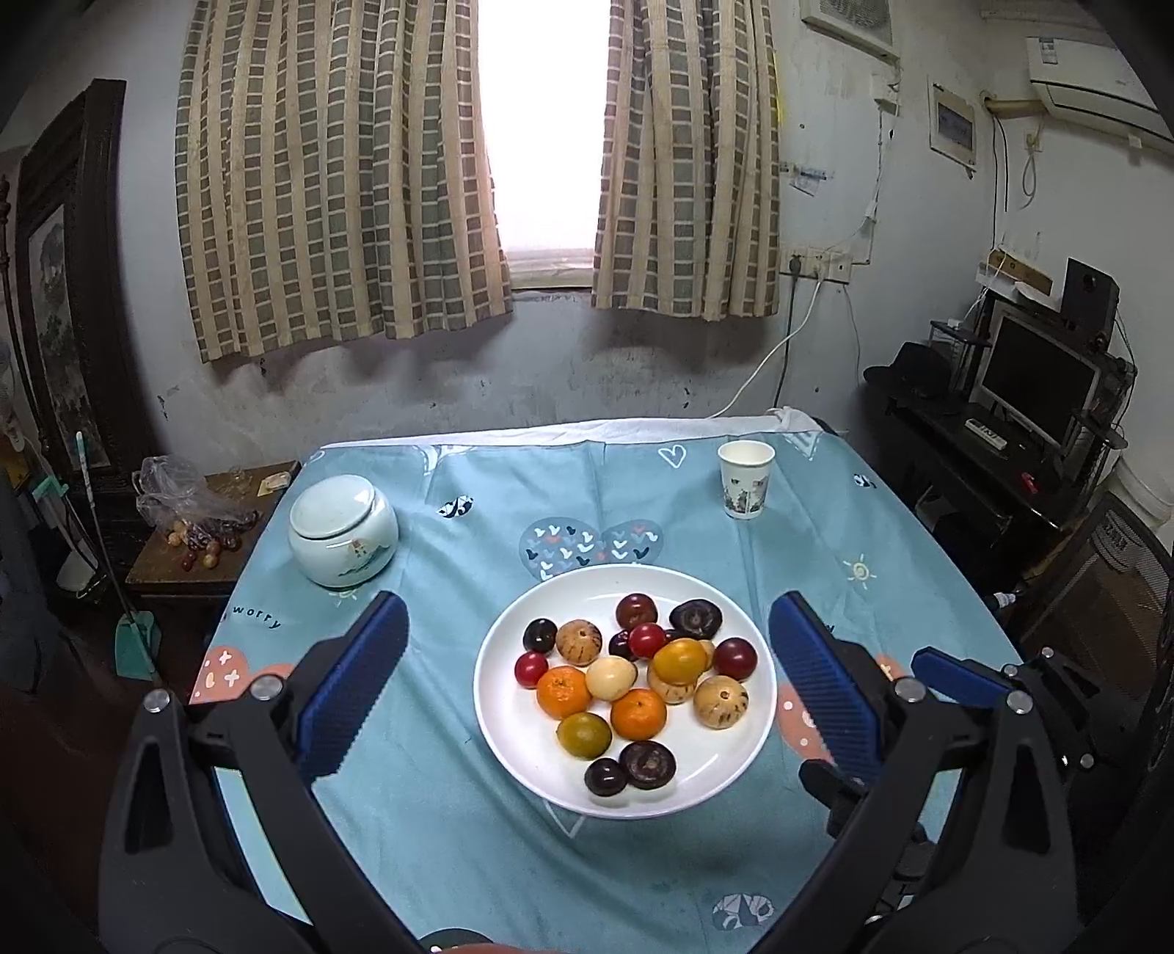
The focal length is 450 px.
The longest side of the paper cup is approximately 10 cm.
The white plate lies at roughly 32 cm from the camera.
